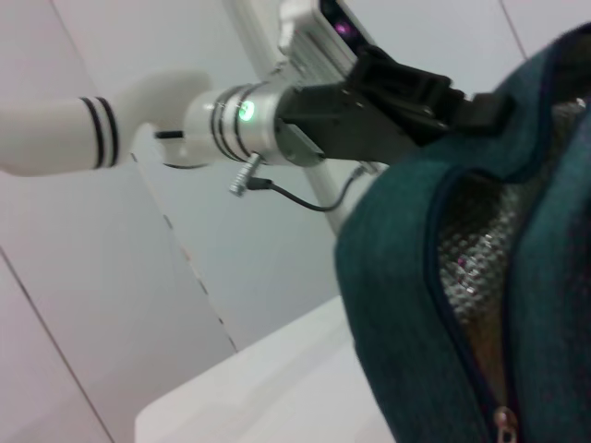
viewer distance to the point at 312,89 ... 336 mm.
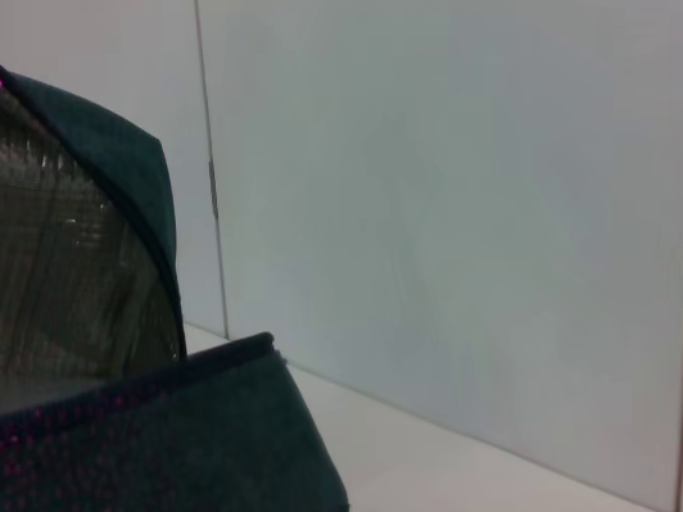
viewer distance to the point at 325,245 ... 495 mm.
